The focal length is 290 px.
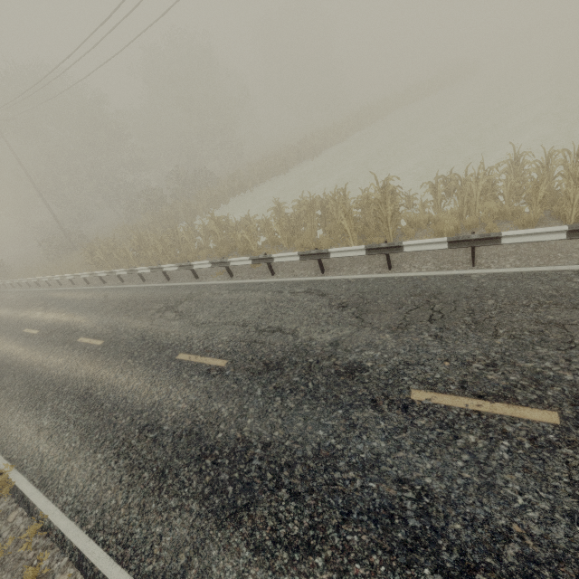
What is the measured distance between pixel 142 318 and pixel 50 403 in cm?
347

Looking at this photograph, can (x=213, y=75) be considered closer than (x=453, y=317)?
No

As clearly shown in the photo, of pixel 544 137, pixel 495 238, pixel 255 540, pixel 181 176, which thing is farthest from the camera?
pixel 181 176

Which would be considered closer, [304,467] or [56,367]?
[304,467]

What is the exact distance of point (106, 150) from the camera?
32.4 meters

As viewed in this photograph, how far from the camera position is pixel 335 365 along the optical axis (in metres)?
5.67

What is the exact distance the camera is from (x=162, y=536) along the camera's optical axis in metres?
4.27

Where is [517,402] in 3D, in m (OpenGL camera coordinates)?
(3.16, -1.57, -4.02)

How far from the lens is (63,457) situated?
626cm

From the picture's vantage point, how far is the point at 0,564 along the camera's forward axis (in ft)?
16.3

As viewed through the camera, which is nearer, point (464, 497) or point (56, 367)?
point (464, 497)

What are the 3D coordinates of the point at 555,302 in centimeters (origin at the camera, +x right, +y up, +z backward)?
(477, -24, -520)

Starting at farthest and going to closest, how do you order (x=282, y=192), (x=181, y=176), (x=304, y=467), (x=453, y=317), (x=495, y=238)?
(x=181, y=176) → (x=282, y=192) → (x=495, y=238) → (x=453, y=317) → (x=304, y=467)

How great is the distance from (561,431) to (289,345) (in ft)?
15.0

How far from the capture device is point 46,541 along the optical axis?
499 cm

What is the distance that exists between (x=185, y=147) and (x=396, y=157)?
106 feet

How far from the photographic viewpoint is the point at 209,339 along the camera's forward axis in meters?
7.90

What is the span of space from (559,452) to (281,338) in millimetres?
4899

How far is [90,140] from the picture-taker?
104 ft

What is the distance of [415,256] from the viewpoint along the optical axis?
27.2ft

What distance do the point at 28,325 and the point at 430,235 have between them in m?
18.5
